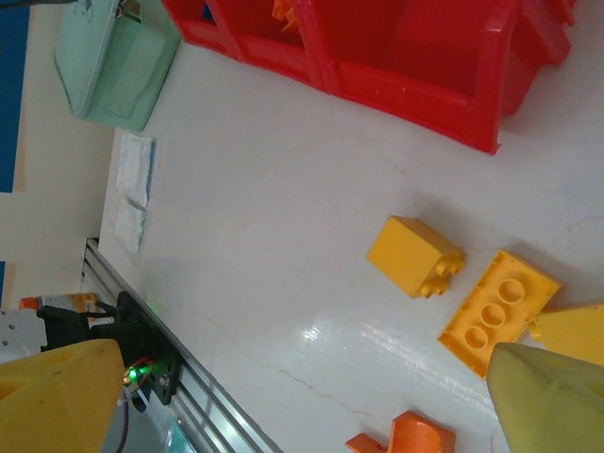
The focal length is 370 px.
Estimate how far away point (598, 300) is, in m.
0.17
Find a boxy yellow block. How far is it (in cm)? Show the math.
Pixel: (410, 252)
Edge pixels: (380, 233), (448, 282)
Apparent size = sqrt((448 - 380)^2 + (282 - 233)^2) = 84 px
Physical size ≈ 4.9 cm
Depth = focal length * physical size / apparent size = 370 * 4.9 / 84 = 21.6 cm
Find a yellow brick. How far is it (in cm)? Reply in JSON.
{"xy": [569, 332], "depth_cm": 15.4}
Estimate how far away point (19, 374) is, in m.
0.07
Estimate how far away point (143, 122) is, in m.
0.54
